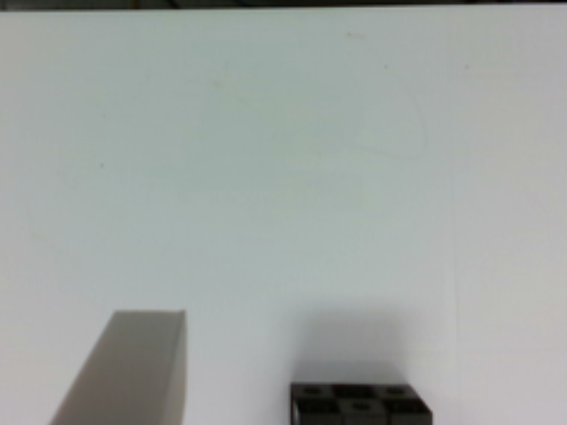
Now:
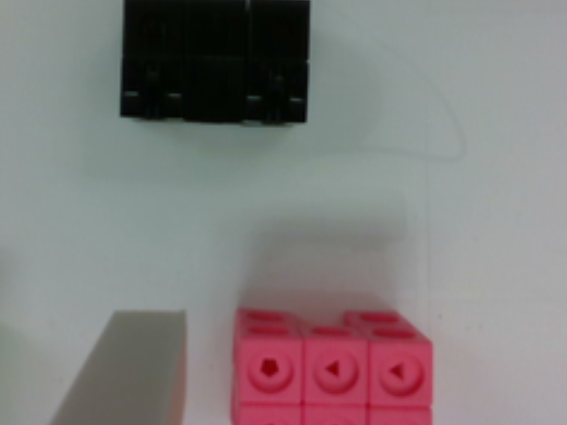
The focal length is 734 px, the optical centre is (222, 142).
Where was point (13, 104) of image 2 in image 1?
out of view
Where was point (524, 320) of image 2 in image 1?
out of view
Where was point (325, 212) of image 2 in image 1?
out of view
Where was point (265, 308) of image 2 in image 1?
out of view
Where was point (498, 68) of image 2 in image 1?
[561, 412]
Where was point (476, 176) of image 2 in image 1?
out of view
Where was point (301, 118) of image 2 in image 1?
out of view
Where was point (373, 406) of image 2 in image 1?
out of view
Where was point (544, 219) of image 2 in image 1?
out of view
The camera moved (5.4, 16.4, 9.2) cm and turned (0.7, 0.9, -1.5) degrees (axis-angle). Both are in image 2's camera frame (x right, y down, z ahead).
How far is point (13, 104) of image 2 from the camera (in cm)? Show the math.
Match in image 1: out of view, so can't triangulate
Depth ≈ 26.0 cm
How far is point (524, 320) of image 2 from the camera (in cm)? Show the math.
Match in image 1: out of view, so can't triangulate
Depth ≈ 26.3 cm
